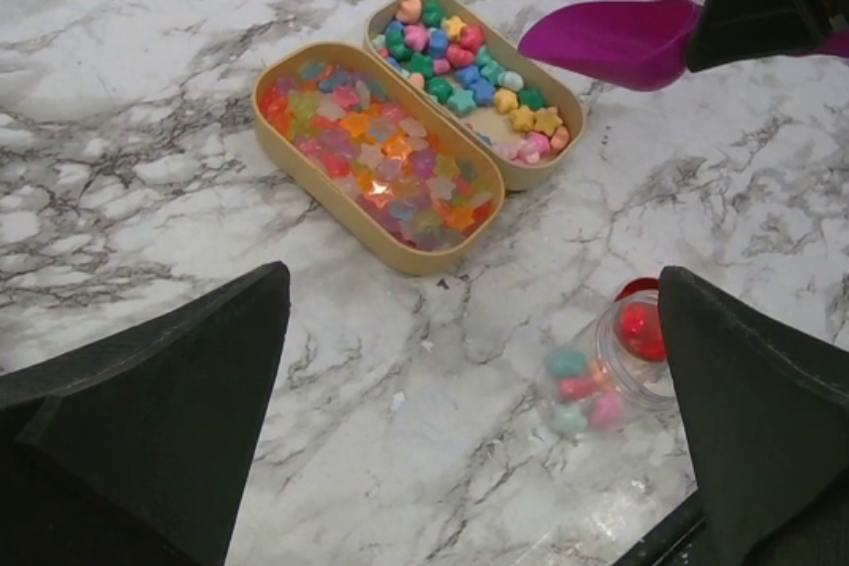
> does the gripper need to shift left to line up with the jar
No
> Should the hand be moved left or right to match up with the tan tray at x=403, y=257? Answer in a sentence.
For the tan tray at x=403, y=257, it's left.
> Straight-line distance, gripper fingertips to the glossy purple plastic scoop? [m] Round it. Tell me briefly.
Roughly 0.27 metres.
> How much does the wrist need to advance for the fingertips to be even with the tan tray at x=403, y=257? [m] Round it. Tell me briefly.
0.15 metres forward.
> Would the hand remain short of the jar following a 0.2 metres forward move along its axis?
No
